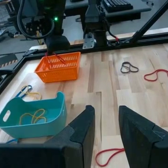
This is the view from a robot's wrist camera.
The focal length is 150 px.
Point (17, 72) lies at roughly 25.9 inches from the camera.
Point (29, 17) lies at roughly 15.5 inches from the camera.
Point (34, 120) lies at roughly 16.1 inches from the camera.
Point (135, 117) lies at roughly 3.2 inches from the camera.
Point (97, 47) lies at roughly 26.5 inches from the camera.
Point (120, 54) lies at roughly 24.4 inches from the camera.
